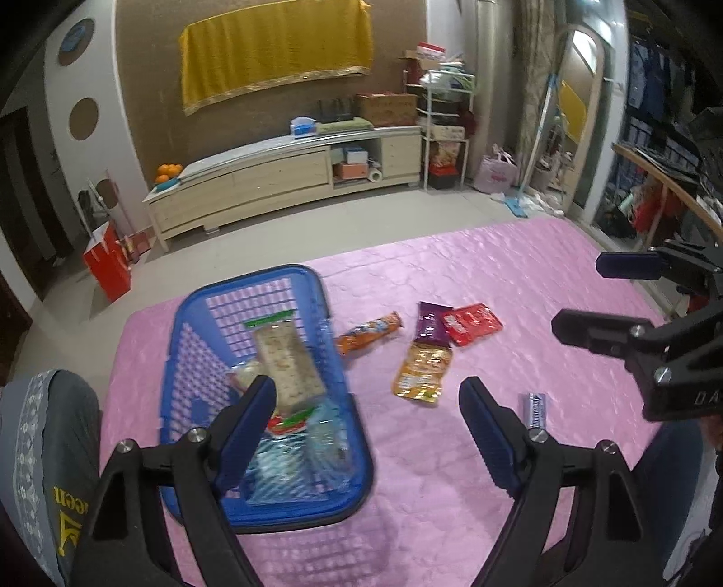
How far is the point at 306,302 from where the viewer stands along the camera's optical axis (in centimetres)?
32.5

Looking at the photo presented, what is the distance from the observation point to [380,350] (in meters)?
0.379

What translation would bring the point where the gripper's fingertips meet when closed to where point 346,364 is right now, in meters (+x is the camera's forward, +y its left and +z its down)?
(0.235, 0.025, 0.047)

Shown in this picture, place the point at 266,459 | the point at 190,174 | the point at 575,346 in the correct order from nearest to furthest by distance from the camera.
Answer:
the point at 575,346 → the point at 266,459 → the point at 190,174

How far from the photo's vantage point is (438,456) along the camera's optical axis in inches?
10.71

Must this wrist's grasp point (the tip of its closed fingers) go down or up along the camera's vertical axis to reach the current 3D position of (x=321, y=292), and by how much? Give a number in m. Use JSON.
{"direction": "up", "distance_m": 0.046}

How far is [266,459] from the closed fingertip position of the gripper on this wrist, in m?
0.199

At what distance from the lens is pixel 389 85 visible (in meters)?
1.449

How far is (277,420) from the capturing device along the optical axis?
0.950ft

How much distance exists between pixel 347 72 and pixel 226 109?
783mm

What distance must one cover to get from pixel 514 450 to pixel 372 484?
0.425 feet

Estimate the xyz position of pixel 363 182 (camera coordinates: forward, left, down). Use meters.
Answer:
(1.590, 0.009, -0.747)

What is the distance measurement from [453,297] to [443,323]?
69mm

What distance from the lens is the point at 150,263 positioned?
1319mm

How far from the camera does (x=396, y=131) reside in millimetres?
1403

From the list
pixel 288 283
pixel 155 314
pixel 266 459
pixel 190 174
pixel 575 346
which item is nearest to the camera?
pixel 575 346

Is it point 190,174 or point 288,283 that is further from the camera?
point 190,174

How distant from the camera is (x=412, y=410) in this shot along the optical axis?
1.036 ft

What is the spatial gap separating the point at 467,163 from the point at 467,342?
1.749 meters

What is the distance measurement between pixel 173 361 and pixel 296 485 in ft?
0.580

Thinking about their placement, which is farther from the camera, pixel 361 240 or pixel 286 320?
pixel 361 240

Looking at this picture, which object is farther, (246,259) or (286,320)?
(246,259)

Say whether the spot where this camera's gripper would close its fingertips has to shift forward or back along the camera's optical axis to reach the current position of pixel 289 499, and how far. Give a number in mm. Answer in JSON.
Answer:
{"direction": "forward", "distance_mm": 90}

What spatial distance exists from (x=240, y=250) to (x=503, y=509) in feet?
4.748

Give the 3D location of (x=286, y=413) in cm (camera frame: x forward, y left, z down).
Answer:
(28.8, 8.9, 12.5)

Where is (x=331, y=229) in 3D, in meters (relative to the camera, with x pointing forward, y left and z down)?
(1.401, 0.175, -0.388)

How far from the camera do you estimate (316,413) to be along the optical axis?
24.1 centimetres
